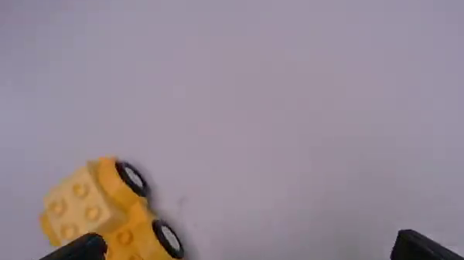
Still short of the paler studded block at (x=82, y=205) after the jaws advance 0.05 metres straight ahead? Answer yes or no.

Yes.

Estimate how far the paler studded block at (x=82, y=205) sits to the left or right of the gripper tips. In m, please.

0.095 metres left.

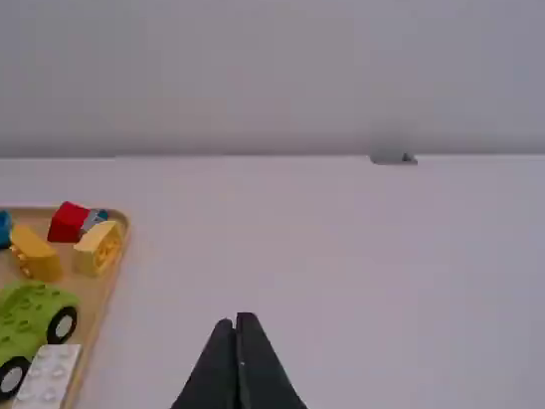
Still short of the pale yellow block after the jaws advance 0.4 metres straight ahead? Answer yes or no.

No.

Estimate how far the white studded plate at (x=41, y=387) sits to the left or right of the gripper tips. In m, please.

0.131 metres left.

